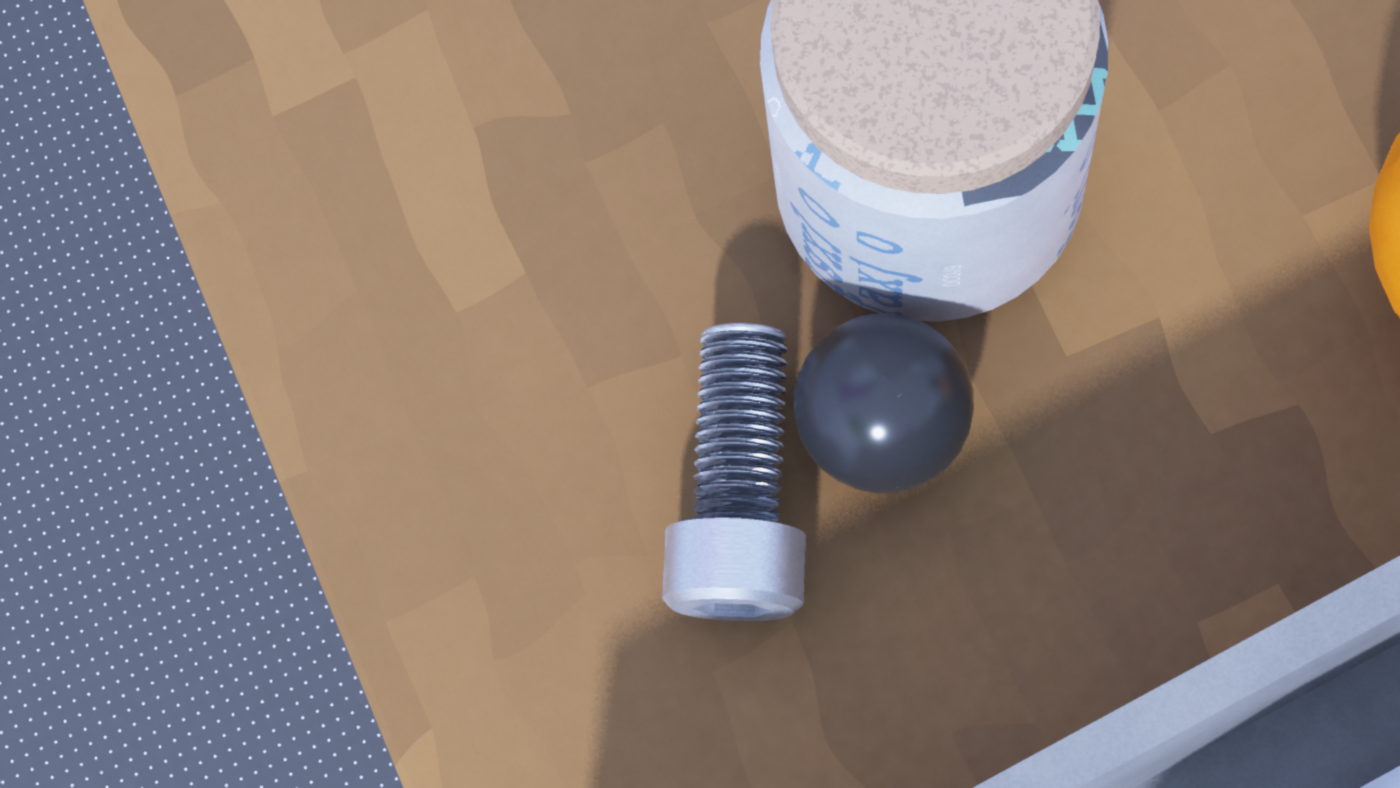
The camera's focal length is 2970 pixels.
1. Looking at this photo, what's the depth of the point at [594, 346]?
about 68.4cm
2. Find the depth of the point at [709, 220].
about 69.0cm
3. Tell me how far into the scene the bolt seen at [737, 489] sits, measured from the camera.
about 65.0cm
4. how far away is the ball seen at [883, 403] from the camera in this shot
about 63.6cm
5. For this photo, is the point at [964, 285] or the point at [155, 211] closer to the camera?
the point at [964, 285]
